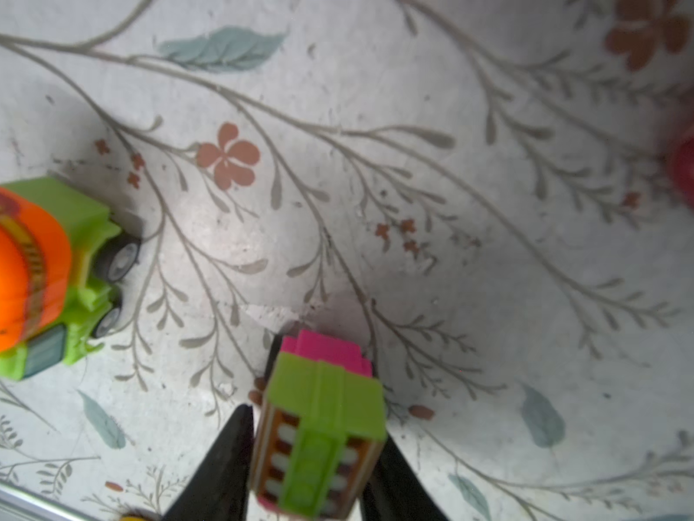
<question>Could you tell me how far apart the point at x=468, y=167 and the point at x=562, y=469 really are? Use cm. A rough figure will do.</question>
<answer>10cm</answer>
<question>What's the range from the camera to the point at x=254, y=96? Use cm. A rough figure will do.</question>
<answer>6cm</answer>
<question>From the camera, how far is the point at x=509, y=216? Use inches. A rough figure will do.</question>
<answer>3in</answer>
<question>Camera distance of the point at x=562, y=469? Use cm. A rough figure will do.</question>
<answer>11cm</answer>
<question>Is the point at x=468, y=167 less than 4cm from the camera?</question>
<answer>no</answer>
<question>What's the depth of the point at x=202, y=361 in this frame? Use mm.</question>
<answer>93mm</answer>
